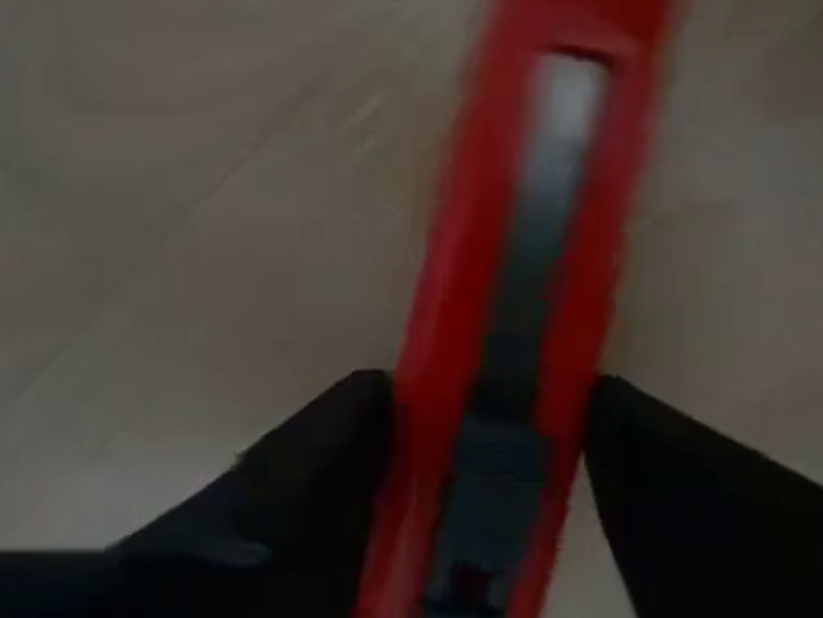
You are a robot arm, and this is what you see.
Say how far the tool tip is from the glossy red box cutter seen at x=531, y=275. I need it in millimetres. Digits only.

28

